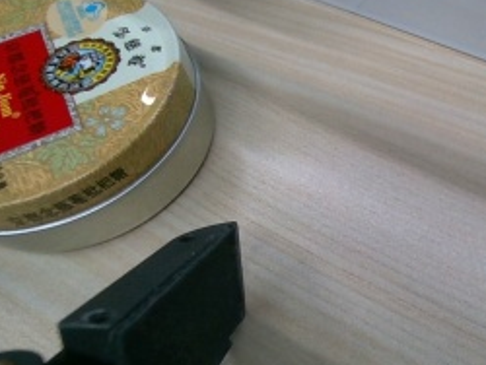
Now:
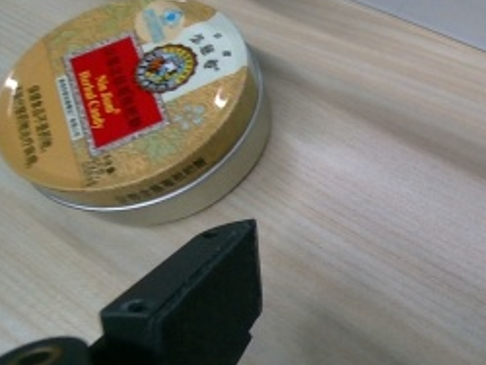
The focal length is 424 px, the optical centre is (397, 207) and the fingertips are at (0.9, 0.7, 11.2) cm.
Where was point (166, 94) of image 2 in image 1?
[80, 95]
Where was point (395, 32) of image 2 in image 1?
[356, 30]
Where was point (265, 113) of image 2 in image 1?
[205, 118]
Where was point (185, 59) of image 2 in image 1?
[106, 55]
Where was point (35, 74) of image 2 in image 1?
out of view
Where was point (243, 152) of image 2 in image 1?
[178, 162]
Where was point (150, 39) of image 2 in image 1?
[64, 33]
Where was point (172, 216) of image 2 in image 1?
[89, 239]
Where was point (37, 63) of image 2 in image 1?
out of view
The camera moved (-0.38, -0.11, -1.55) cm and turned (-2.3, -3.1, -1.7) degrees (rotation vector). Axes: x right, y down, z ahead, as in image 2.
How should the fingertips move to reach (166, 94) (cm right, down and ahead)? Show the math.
Match in image 1: (80, 95)
Lens distortion: small
With the camera's turn undone = (80, 95) rotated by (2.3, 3.1, 1.7) degrees = (115, 72)
Shift in x = 115 - 166 = -51 px
Pixels from centre = 115 - 397 = -282 px
Depth = (focal length * move right - pixels from centre * move ahead) / shift = (424 * (-0.38) - (-282) * (-1.55)) / (-51) = (-161.12 - 437.1) / (-51) = -598.22 / (-51) = 11.7 cm
Right of the camera = (x - centre x) * depth / focal length = (166 - 397) * 11.7 / 424 = -6.4 cm
Down from the camera = (y - centre y) * depth / focal length = (94 - 207) * 11.7 / 424 = -3.1 cm
From the fingertips = (right, down, depth) - fingertips = (-6.4, -3.1, 11.7) - (0.9, 0.7, 11.2) = (-7.3, -3.8, 0.5) cm
Between the fingers? no
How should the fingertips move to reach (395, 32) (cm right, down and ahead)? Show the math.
Match in image 1: (356, 30)
Lens distortion: small
With the camera's turn undone = (356, 30) rotated by (2.3, 3.1, 1.7) degrees = (384, 9)
Shift in y = 9 - 32 = -23 px
Pixels from centre = 9 - 207 = -198 px
Depth = (focal length * move down - pixels from centre * move ahead) / shift = (424 * (-0.11) - (-198) * (-1.55)) / (-23) = (-46.64 - 306.9) / (-23) = -353.54 / (-23) = 15.4 cm
Right of the camera = (x - centre x) * depth / focal length = (395 - 397) * 15.4 / 424 = -0.1 cm
Down from the camera = (y - centre y) * depth / focal length = (32 - 207) * 15.4 / 424 = -6.4 cm
From the fingertips = (right, down, depth) - fingertips = (-0.1, -6.4, 15.4) - (0.9, 0.7, 11.2) = (-1.0, -7.1, 4.2) cm
Between the fingers? no
